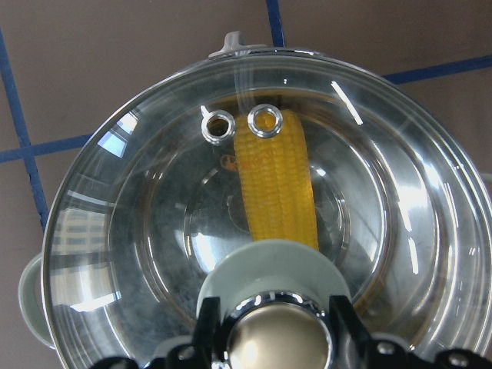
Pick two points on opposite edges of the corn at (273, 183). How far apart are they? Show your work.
True size ≈ 4.7 cm
Edge pixels: (242, 188), (311, 178)
Size in pixels = √((311 - 242)² + (188 - 178)²) = 70 px
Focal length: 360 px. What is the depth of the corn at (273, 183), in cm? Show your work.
Distance = focal length × true size / size in pixels = 360 × 4.7 / 70 = 24.2 cm
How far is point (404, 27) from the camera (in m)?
0.306
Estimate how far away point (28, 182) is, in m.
0.325
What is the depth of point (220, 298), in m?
0.152
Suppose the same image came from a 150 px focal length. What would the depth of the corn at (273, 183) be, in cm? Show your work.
Distance = focal length × true size / size in pixels = 150 × 4.7 / 70 = 10.1 cm
